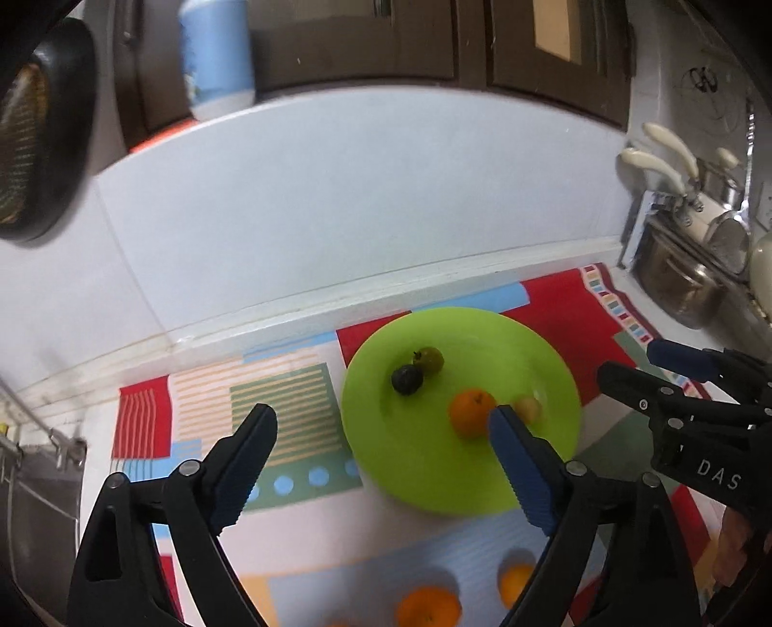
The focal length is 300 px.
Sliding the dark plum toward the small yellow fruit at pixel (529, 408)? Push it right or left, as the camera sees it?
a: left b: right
b: right
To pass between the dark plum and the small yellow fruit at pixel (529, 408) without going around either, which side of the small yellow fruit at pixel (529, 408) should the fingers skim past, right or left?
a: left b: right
a: left
